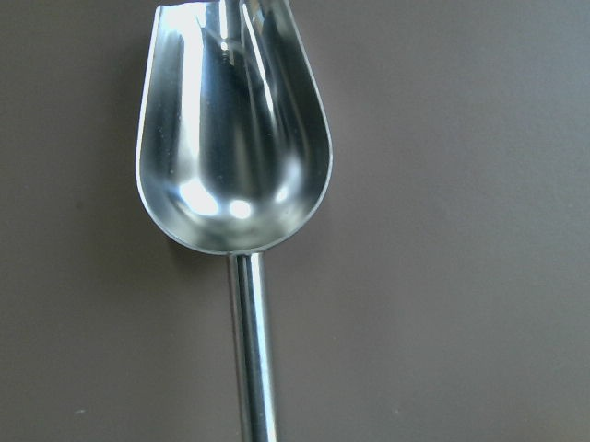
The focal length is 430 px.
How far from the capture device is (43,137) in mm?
256

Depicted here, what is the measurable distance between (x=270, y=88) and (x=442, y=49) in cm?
10.0

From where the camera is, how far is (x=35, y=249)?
0.26 m

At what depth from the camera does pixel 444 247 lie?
0.811 ft

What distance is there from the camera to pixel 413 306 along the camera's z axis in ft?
0.82

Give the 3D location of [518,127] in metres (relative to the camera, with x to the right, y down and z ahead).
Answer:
(0.126, -0.052, 0.242)

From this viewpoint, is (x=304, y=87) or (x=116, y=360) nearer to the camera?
(x=304, y=87)

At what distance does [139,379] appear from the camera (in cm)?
26.0

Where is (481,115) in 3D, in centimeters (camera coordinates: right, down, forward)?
(10.5, -5.9, 24.2)

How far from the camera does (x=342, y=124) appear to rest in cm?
24.7

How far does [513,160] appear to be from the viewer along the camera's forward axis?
24.3 cm

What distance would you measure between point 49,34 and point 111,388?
0.22 metres

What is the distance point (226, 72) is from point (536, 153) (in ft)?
0.59

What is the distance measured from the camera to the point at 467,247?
247 mm

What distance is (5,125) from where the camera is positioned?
257mm

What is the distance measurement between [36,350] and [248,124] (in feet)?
0.63

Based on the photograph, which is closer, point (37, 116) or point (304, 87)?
point (304, 87)

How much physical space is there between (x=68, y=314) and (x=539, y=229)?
0.28m

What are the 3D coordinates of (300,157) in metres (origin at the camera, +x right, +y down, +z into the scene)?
(0.003, -0.034, 0.235)

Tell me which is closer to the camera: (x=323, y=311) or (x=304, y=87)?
(x=304, y=87)

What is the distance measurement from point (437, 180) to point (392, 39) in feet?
0.28
